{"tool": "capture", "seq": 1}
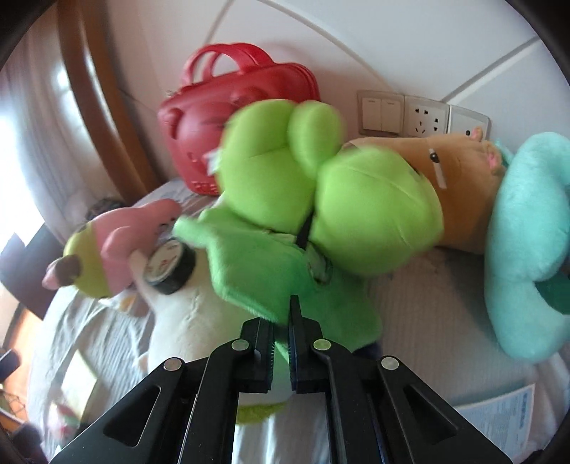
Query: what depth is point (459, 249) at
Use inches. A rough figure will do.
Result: 9 in
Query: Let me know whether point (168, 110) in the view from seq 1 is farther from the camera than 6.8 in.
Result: yes
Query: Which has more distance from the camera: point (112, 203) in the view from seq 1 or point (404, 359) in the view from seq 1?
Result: point (112, 203) in the view from seq 1
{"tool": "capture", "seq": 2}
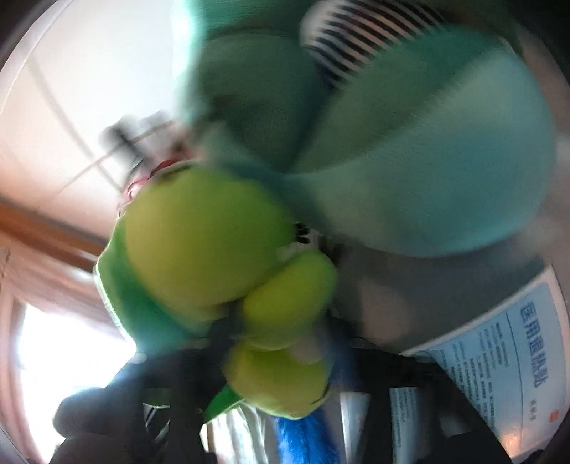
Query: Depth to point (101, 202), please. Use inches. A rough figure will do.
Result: 22 in
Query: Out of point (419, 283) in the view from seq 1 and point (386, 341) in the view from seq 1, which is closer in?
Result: point (386, 341) in the view from seq 1
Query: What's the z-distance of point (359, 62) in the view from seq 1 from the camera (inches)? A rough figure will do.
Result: 10 in
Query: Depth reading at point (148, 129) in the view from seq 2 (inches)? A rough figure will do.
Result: 15 in
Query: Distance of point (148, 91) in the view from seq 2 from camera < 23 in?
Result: yes
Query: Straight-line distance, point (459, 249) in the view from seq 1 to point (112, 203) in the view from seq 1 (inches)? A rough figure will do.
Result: 38 in
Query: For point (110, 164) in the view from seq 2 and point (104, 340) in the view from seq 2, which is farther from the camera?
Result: point (104, 340) in the view from seq 2
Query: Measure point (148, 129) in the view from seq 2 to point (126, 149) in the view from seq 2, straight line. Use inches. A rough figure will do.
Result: 4 in
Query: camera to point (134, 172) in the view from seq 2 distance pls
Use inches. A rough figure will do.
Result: 18 in
